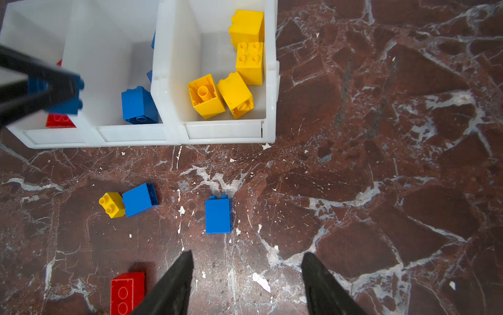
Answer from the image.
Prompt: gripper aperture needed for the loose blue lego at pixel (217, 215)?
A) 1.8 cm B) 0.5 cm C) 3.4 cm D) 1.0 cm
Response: C) 3.4 cm

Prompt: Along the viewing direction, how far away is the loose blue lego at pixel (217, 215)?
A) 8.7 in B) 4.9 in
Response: A) 8.7 in

